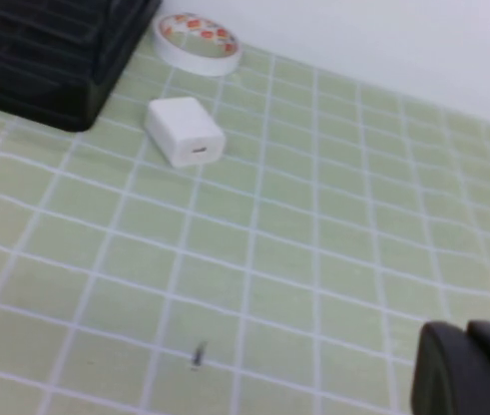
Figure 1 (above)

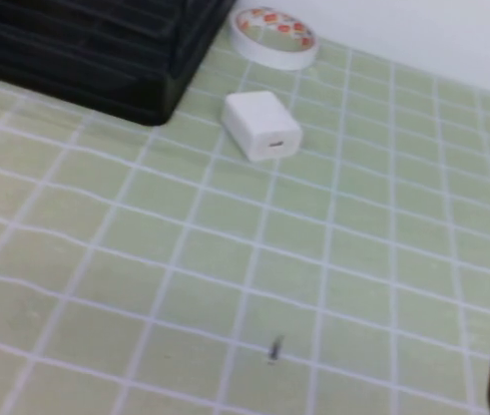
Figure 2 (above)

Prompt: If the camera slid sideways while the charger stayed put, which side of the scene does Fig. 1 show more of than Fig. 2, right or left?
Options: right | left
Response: right

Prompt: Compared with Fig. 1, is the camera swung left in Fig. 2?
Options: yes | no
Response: yes

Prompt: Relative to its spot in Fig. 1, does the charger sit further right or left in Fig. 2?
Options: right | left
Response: right

